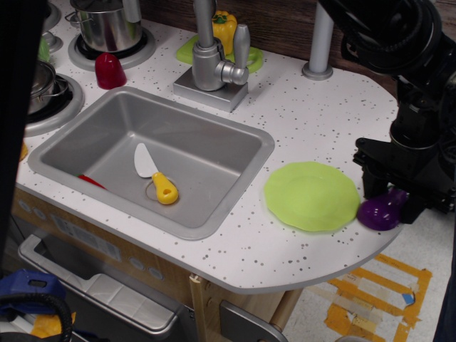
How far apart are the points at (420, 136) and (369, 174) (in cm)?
8.2
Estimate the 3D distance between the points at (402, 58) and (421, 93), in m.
0.11
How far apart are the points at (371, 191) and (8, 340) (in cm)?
34.3
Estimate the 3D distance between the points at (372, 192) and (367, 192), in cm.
0.6
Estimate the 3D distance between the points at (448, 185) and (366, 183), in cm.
7.8
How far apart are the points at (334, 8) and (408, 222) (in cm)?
28.7
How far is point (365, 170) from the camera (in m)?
0.43
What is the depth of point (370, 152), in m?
0.42
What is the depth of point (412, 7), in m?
0.25
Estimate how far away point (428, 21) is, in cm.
25.3
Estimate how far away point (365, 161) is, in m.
0.43
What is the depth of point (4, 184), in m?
0.15
